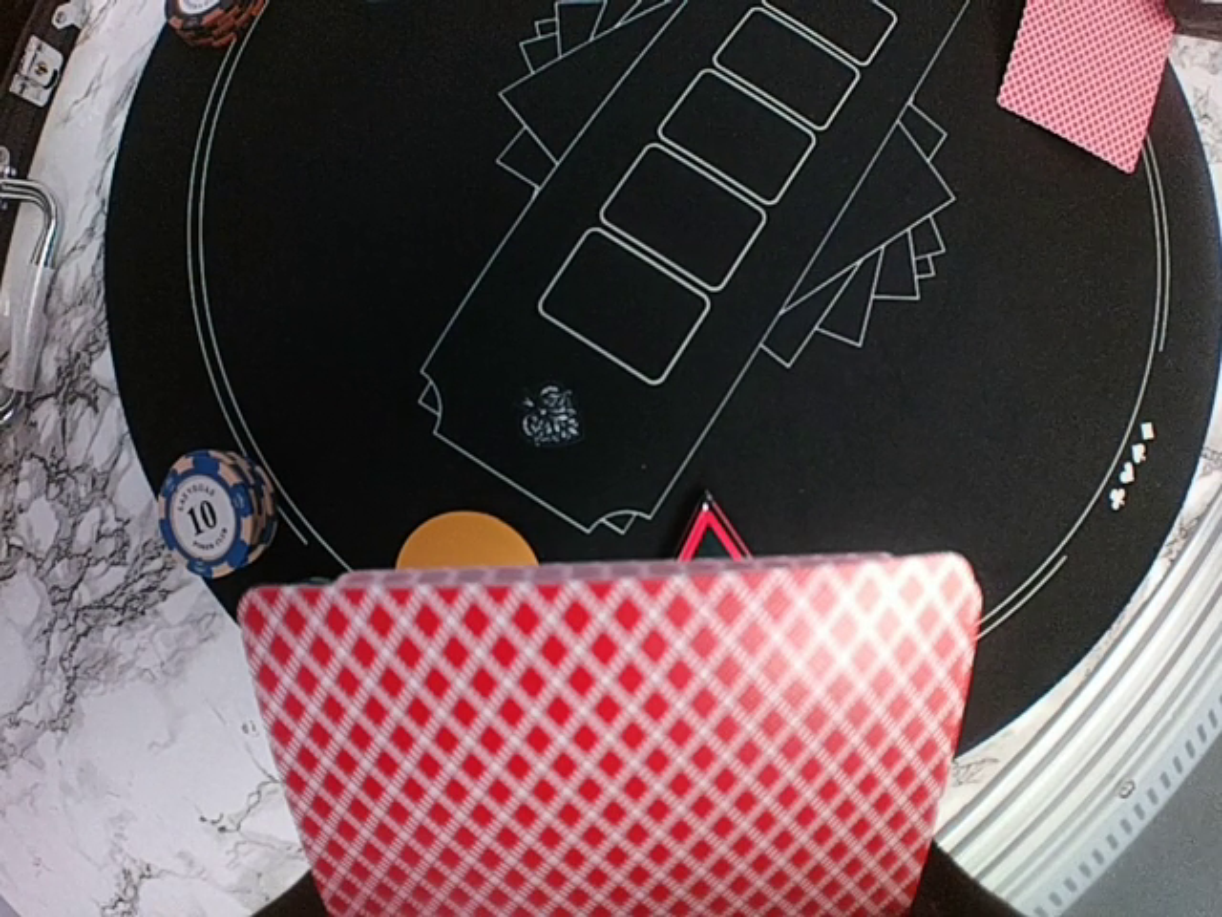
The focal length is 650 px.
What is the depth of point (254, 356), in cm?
19.4
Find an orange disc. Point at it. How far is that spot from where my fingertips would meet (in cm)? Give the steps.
Where the fingertips would meet: at (628, 806), depth ≈ 9.3 cm
Orange disc: at (466, 545), depth ≈ 19.9 cm
Forward = object depth - fingertip depth = 19.9 - 9.3 = 10.6 cm
Right of the fingertips ≈ -5.0 cm
Down from the fingertips ≈ -3.0 cm
Distance = √(forward² + right² + down²) = √(10.6² + (-5.0)² + (-3.0)²) = 12.1 cm
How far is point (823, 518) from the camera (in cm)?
20.5
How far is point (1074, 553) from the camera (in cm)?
21.0
